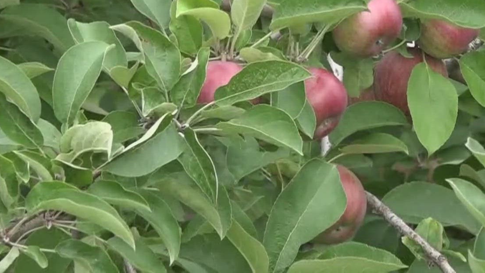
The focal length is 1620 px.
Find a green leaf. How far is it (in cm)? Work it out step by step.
Location: (77, 206)
Edges: (32, 188), (133, 235)
Span in the image = sqrt((133 - 32)^2 + (235 - 188)^2) = 111 px
Real span ≈ 9.3 cm
Depth = focal length * real span / span in the image = 1620 * 9.3 / 111 = 135.7 cm
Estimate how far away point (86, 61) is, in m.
1.48
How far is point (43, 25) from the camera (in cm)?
191.2
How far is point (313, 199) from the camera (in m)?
1.58
